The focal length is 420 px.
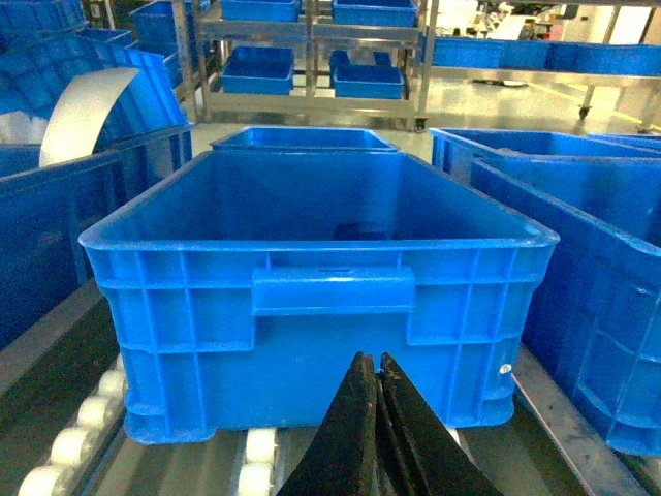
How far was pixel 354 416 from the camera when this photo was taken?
0.243 feet

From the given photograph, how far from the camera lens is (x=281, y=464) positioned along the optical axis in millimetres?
322

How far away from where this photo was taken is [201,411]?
0.988ft

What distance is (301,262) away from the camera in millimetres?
262

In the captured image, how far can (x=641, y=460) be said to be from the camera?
0.32 metres

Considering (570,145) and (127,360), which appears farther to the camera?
(570,145)

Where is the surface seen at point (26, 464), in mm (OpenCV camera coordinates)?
(-242, 160, 321)

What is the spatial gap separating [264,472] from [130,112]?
681 mm

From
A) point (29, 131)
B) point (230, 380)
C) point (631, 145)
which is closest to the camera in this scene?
point (230, 380)

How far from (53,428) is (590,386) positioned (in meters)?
0.45

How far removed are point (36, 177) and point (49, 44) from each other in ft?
1.10

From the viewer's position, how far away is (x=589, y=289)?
328 mm

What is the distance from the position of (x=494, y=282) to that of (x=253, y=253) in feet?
0.53

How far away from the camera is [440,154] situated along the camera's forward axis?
39.53 inches

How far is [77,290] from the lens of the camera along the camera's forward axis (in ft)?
1.66

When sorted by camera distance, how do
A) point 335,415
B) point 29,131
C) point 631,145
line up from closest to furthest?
point 335,415
point 29,131
point 631,145

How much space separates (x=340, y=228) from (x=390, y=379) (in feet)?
2.00

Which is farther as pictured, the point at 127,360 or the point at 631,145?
the point at 631,145

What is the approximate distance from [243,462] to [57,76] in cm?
64.2

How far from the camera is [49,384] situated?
0.39 m

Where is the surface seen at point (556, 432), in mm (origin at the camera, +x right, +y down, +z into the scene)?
(163, 131, 311)

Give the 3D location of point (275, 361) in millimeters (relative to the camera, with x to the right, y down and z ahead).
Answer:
(-46, 73, 296)

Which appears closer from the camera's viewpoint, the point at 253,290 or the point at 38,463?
the point at 253,290
